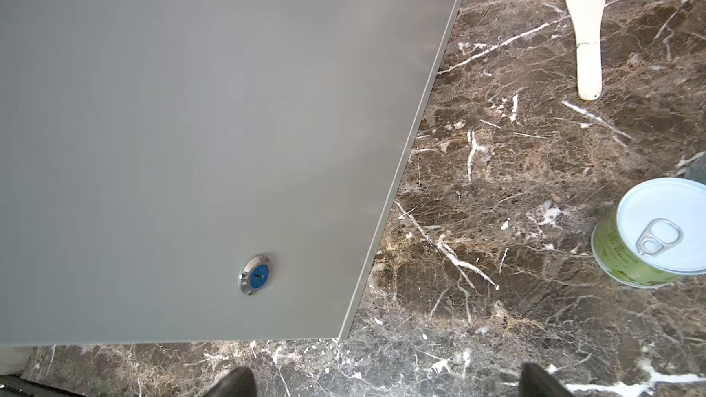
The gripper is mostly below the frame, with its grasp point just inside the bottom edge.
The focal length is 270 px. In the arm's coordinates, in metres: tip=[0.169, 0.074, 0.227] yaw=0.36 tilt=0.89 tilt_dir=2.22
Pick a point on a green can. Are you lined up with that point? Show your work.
Green can: pixel (670, 233)
Where the gripper would land, going straight down: (454, 352)
Gap right in the image ≈ 0.180 m
Gap up in the image ≈ 0.082 m
Image right, in the arm's axes = (cos(yaw), sin(yaw)) = (cos(0.36), sin(0.36)) = (0.936, 0.352)
Image up, in the arm's axes = (-sin(yaw), cos(yaw)) = (-0.352, 0.936)
Move = gap right × image right + gap up × image up = 0.180 × (0.936, 0.352) + 0.082 × (-0.352, 0.936) = (0.140, 0.140) m
New position = tip + move = (0.169, 0.074) + (0.140, 0.140) = (0.309, 0.214) m
Distance to move = √(0.140² + 0.140²) = 0.198 m
Lined up (within 0.02 m)? 0.198 ≥ 0.02, so no
